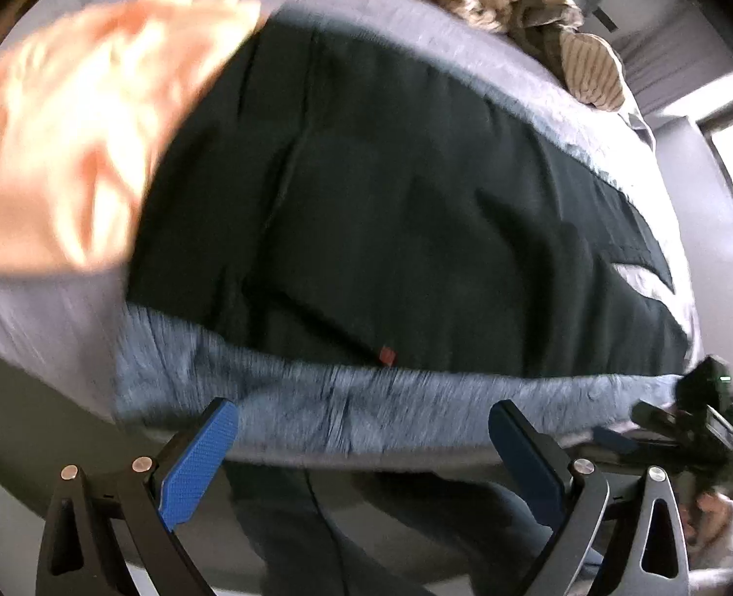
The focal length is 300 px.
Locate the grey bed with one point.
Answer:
(57, 326)

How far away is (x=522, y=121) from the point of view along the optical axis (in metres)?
0.272

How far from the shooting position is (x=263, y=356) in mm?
130

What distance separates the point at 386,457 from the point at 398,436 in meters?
0.015

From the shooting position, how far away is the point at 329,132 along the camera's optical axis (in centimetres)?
17.1

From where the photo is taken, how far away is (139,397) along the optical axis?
4.19 inches

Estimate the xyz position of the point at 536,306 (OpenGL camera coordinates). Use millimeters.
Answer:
(120, -5, -190)

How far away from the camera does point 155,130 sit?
129mm

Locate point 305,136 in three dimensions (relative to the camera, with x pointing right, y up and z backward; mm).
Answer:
(-36, 98, -162)

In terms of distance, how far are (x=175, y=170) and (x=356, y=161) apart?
0.344 ft

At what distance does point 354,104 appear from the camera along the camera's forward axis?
181 millimetres

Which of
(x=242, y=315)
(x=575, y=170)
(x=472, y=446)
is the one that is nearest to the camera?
(x=242, y=315)

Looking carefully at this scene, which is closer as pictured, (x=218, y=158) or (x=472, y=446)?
(x=218, y=158)

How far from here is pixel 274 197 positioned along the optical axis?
14.2 cm

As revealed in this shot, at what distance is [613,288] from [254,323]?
293 mm

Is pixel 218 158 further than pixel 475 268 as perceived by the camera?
No

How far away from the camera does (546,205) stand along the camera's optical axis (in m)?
0.248

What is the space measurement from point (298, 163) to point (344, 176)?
2.7 centimetres
